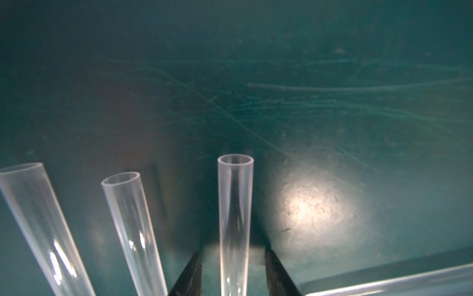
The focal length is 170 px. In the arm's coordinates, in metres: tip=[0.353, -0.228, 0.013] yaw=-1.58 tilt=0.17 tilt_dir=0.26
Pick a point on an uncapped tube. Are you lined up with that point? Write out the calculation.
Uncapped tube: pixel (236, 205)
Spot straight below the gripper: (234, 249)
Gap right in the picture ≈ 0.002 m
Gap up in the picture ≈ 0.032 m
Picture right, in the arm's axes = (cos(yaw), sin(yaw)) = (cos(-1.58), sin(-1.58)) = (-0.009, -1.000)
Picture up, in the arm's axes = (-sin(yaw), cos(yaw)) = (1.000, -0.009)
Move = gap right · picture right + gap up · picture up = 0.002 · (-0.009, -1.000) + 0.032 · (1.000, -0.009) = (0.032, -0.002) m
Goal = tip + move = (0.353, -0.228) + (0.032, -0.002) = (0.385, -0.230) m
Distance to move = √(0.032² + (-0.002)²) = 0.032 m
Lined up (within 0.02 m)? 0.032 ≥ 0.02, so no
